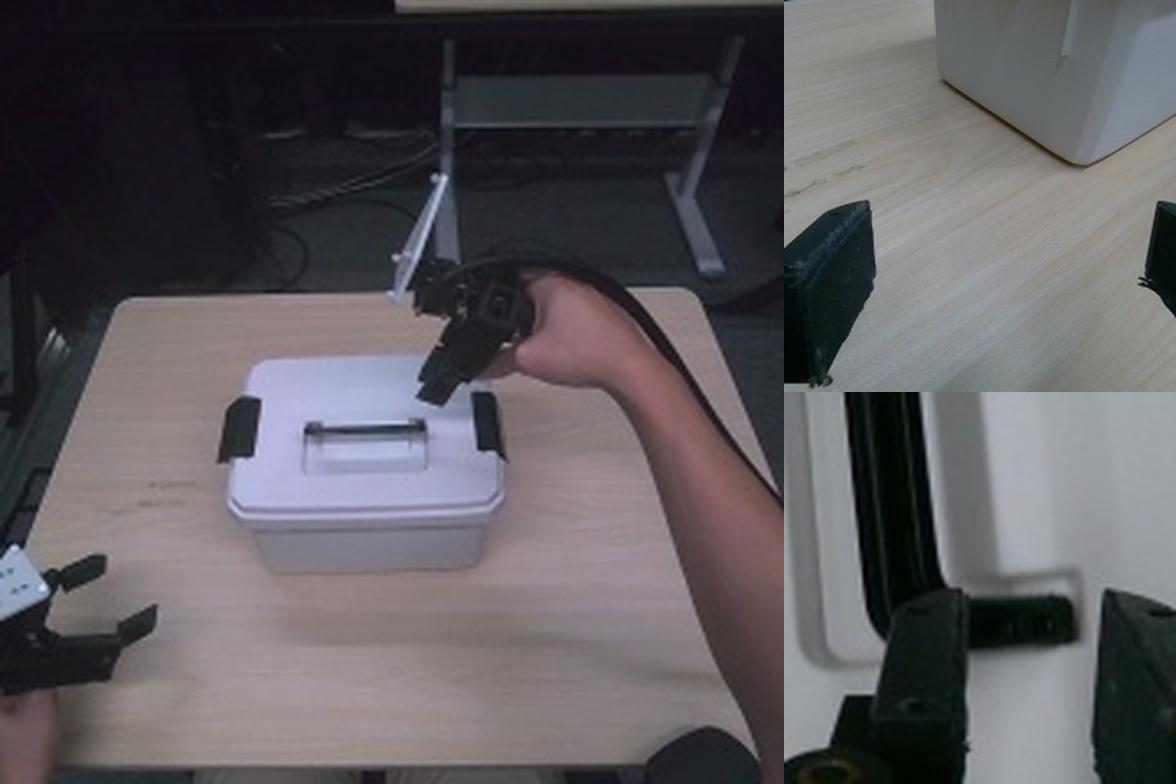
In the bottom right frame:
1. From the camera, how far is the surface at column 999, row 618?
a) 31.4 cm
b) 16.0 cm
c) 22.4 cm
b
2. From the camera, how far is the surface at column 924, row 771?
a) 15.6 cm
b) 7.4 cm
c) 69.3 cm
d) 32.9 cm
b
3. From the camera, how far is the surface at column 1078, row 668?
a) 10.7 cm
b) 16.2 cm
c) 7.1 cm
b
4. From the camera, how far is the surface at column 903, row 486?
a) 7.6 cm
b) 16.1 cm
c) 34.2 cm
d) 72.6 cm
b
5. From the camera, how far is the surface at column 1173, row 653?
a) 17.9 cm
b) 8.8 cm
b
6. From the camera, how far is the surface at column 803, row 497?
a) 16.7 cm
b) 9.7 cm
a
